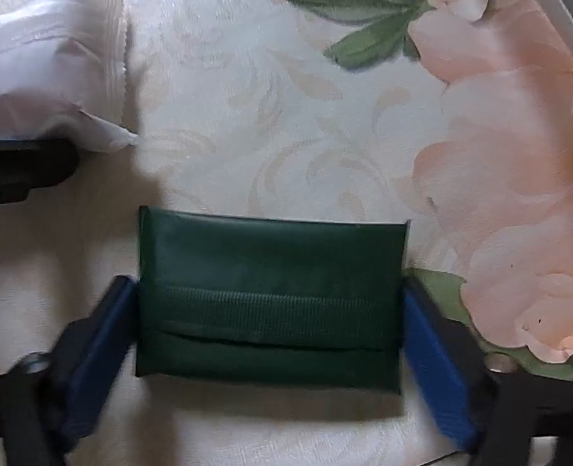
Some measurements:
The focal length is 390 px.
Q: Give the pixel coordinates of the dark green packet.
A: 270,301
Q: Tell me the distance from the viewpoint to the spot at 560,156. Measure in centimeters. Roughly is fine. Spell it out.
A: Twelve centimetres.
